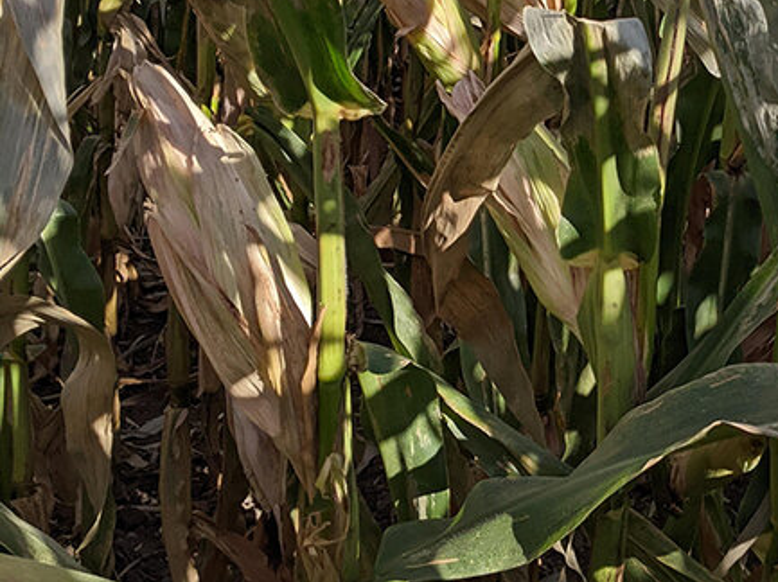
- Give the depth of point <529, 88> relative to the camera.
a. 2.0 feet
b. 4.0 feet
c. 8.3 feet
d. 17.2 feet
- b. 4.0 feet
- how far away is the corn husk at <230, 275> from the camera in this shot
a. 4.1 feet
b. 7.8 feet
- a. 4.1 feet
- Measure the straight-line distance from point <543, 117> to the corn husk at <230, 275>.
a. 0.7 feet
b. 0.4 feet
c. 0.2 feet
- a. 0.7 feet
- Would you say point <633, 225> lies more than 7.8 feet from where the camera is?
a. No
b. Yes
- a. No
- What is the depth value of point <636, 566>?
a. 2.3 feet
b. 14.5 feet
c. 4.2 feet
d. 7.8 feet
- c. 4.2 feet
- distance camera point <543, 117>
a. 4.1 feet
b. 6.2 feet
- a. 4.1 feet
